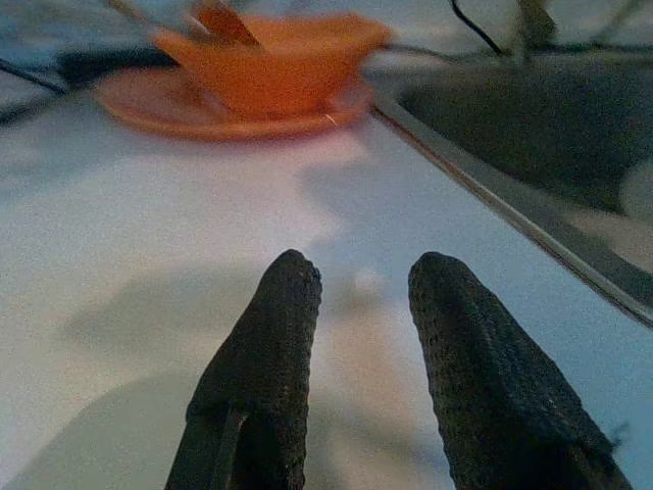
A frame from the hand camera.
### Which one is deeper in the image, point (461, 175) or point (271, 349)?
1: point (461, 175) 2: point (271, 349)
1

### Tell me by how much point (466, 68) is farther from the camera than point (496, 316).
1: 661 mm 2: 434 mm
2

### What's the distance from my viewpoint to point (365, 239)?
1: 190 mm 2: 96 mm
1

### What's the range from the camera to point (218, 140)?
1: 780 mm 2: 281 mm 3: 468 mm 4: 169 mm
2

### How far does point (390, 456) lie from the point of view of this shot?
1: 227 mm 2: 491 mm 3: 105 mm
3

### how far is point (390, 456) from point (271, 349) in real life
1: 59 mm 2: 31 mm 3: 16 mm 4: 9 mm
1

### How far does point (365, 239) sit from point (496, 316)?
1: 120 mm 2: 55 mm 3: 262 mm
1

